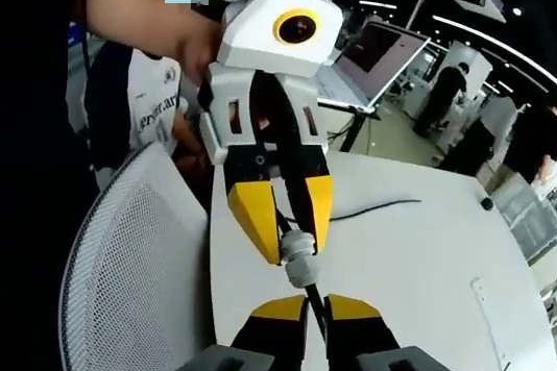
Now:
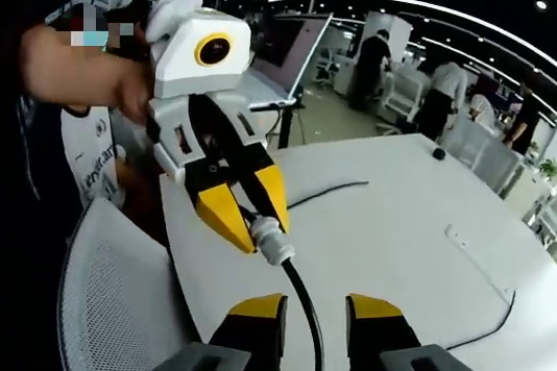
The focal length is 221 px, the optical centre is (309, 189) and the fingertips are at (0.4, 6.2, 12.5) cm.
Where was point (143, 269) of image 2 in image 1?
[178, 231]
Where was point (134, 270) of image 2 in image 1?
[169, 229]
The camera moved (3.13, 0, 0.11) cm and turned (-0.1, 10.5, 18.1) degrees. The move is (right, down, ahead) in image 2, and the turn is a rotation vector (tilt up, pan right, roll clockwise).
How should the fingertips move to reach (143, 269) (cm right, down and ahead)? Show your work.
In image 1: (178, 231)
Lens distortion: too large to triangulate
Depth by eye ≈ 22.9 cm
Right of the camera ≈ -23.1 cm
Down from the camera ≈ 11.2 cm
Offset = (right, down, depth) - fingertips = (-23.1, 11.2, 22.9) - (0.4, 6.2, 12.5) = (-23.5, 5.0, 10.4) cm
Between the fingers? no
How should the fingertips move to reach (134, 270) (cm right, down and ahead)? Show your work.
In image 1: (169, 229)
Lens distortion: too large to triangulate
Depth by eye ≈ 20.7 cm
Right of the camera ≈ -22.9 cm
Down from the camera ≈ 10.7 cm
Offset = (right, down, depth) - fingertips = (-22.9, 10.7, 20.7) - (0.4, 6.2, 12.5) = (-23.3, 4.5, 8.2) cm
Between the fingers? no
